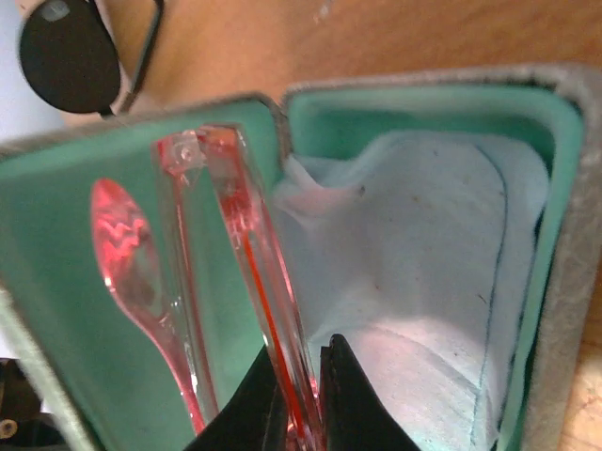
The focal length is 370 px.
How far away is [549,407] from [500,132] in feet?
0.195

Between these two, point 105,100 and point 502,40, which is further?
point 105,100

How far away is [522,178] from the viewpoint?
6.7 centimetres

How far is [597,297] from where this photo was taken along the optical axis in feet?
0.217

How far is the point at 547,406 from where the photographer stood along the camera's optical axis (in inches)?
3.07

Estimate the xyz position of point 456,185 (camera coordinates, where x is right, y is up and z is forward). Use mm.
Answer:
(33, 8, 77)

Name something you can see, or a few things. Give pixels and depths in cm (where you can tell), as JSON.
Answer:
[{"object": "light-blue cloth", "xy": [414, 281]}, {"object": "sunglasses", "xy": [65, 53], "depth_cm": 19.7}]

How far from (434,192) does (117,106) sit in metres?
0.231

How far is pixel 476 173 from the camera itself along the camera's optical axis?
0.241 feet

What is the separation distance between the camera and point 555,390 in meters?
0.076

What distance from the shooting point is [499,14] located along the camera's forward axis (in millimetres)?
62

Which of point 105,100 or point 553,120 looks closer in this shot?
point 553,120

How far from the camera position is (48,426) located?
141 millimetres

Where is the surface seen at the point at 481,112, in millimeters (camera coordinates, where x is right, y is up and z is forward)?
(34, 21, 69)

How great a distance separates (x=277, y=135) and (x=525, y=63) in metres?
0.064

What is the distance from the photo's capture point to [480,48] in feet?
0.217

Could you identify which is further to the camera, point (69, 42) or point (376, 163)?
point (69, 42)

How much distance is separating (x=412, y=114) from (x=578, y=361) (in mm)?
60
